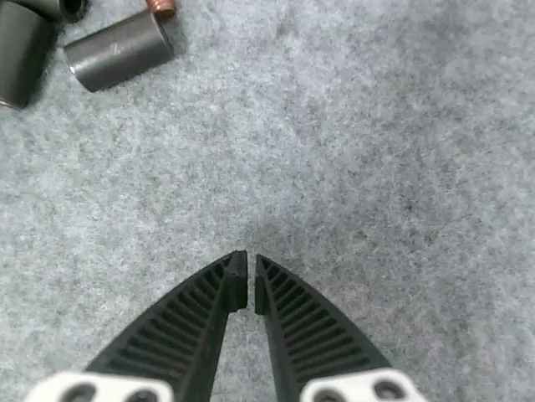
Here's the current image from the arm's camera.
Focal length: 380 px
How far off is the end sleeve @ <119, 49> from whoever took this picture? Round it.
Measured from the camera, the end sleeve @ <119, 49> is 13cm away.

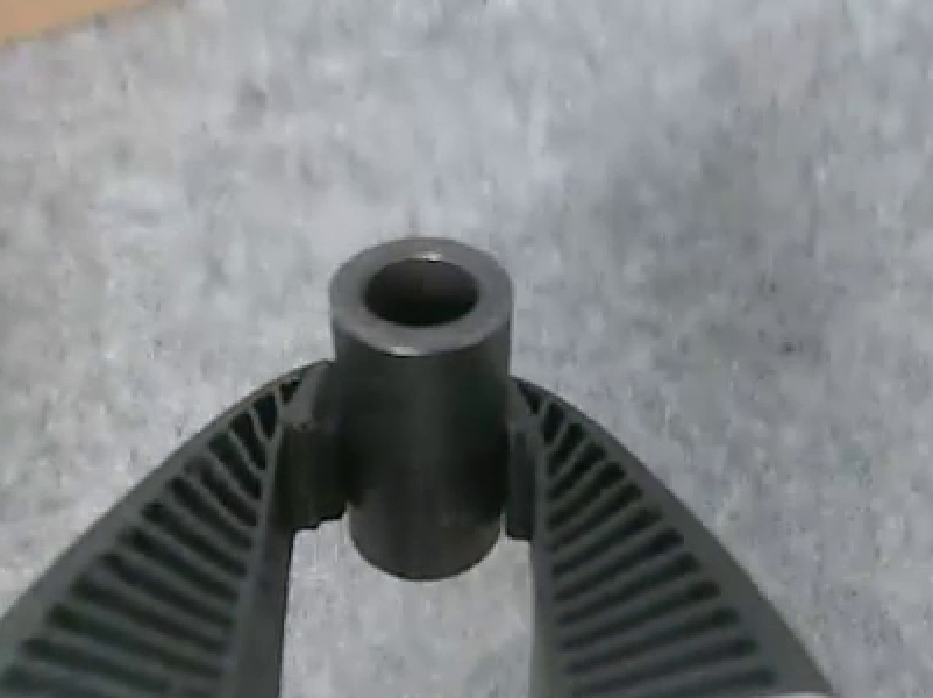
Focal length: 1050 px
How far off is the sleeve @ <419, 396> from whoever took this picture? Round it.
Measured from the camera, the sleeve @ <419, 396> is 11cm away.

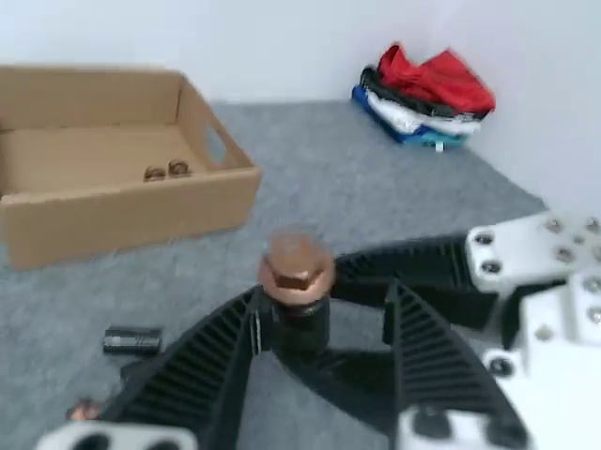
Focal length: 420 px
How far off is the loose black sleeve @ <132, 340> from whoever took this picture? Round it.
Measured from the camera, the loose black sleeve @ <132, 340> is 28cm away.

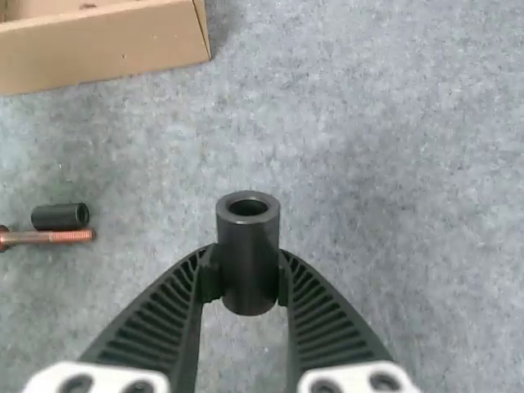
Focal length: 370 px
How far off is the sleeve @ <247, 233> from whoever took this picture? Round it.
Measured from the camera, the sleeve @ <247, 233> is 11cm away.

